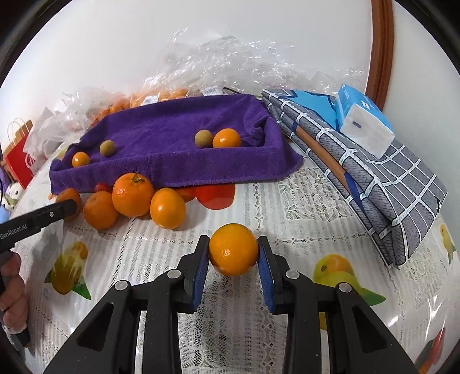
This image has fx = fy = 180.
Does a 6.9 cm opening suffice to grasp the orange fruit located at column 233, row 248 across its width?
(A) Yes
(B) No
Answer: (A) Yes
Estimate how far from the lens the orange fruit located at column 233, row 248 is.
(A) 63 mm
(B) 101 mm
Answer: (B) 101 mm
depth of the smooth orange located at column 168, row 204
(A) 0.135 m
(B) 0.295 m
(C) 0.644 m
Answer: (A) 0.135 m
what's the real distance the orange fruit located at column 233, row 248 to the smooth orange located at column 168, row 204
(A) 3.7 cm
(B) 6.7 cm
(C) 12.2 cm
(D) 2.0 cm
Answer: (B) 6.7 cm
